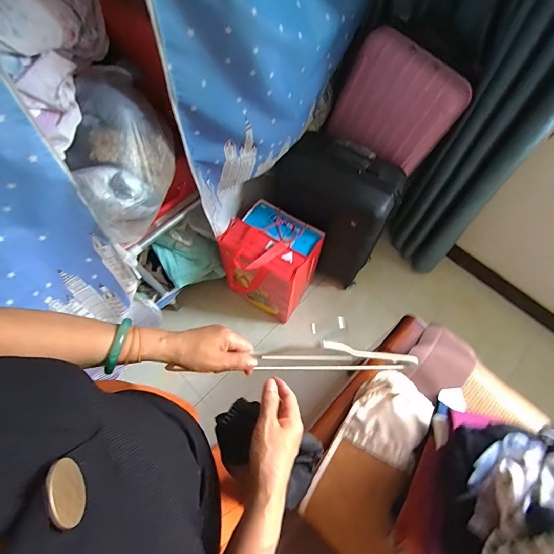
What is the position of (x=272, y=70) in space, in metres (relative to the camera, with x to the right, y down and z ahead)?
(-0.009, -0.435, 0.716)

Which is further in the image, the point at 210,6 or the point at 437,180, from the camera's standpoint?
the point at 437,180

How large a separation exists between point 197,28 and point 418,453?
849 mm

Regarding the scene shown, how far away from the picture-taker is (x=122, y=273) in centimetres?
84.3

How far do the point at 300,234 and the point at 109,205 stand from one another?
639mm

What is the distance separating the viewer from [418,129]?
1.009m

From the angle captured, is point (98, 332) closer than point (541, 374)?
Yes

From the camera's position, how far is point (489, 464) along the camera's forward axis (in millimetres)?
492

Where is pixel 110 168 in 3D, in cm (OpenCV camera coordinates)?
(-33.3, -21.8, 68.1)

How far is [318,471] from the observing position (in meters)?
0.732

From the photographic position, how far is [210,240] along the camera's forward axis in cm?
122.2

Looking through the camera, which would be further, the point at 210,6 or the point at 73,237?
the point at 73,237

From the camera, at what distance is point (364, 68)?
98.3cm

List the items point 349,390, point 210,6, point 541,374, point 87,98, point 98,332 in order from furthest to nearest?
point 541,374
point 349,390
point 87,98
point 210,6
point 98,332

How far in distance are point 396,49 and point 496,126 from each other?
35.0cm

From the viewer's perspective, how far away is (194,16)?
1.825 feet

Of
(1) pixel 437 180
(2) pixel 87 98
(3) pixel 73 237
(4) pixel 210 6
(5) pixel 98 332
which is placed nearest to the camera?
(5) pixel 98 332

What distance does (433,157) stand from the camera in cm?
117.3

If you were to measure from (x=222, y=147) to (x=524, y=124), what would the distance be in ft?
2.580

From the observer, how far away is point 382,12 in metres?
1.050

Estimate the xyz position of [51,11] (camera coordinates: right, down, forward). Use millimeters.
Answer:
(-376, -444, 566)

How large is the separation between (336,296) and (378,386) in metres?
0.696

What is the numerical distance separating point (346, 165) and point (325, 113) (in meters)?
0.251
